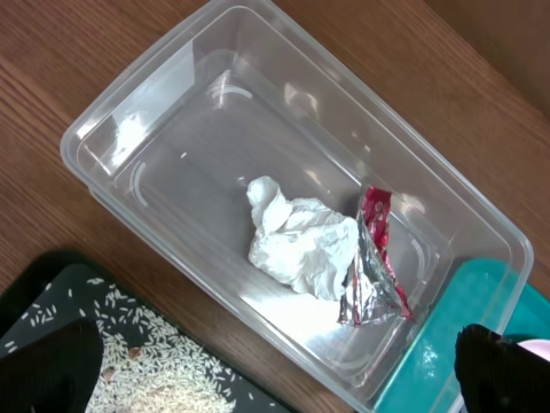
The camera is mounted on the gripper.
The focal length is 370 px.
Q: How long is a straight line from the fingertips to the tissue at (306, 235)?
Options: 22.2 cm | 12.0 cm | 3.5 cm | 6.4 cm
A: 22.2 cm
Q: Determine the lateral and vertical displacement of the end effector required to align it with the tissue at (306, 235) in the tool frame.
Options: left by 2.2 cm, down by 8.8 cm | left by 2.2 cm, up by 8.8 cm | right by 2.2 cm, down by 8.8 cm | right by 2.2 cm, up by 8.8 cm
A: right by 2.2 cm, down by 8.8 cm
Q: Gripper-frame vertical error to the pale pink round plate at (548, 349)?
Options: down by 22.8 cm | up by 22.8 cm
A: down by 22.8 cm
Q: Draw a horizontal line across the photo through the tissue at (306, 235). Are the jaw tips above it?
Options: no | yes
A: no
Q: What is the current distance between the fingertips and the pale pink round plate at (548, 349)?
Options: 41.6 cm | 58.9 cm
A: 41.6 cm
